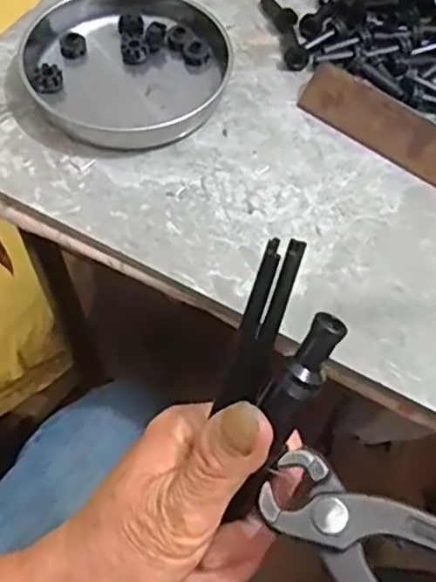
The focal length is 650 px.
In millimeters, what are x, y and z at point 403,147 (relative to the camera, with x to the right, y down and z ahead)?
(127, -99, 434)

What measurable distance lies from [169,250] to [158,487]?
178 mm

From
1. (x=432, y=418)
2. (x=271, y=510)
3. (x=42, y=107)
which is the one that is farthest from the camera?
(x=42, y=107)

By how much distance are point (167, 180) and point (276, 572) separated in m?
0.772

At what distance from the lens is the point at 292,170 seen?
1.422ft

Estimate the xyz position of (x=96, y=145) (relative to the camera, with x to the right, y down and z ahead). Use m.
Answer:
(-0.082, -0.098, 0.439)

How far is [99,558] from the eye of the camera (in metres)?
0.252

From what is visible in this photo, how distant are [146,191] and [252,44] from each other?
6.55 inches

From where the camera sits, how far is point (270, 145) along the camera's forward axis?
0.446 m

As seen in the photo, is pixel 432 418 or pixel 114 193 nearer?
pixel 432 418

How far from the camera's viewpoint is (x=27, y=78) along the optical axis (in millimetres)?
457

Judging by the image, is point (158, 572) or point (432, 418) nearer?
point (158, 572)

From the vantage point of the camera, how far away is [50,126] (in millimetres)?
446

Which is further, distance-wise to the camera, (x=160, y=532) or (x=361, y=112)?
(x=361, y=112)

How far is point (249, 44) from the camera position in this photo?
49.8cm

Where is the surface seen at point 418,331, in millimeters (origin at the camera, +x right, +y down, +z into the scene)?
(118, 23, 380)

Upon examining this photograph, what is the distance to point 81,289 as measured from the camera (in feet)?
3.255

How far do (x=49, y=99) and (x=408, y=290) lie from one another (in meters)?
0.277

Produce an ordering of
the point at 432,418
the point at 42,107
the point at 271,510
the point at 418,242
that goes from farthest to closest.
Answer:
the point at 42,107 → the point at 418,242 → the point at 432,418 → the point at 271,510

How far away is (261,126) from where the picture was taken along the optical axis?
45.3 centimetres

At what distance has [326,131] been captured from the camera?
1.485 ft

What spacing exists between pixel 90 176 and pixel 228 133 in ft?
0.325

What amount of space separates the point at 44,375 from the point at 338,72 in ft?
2.137
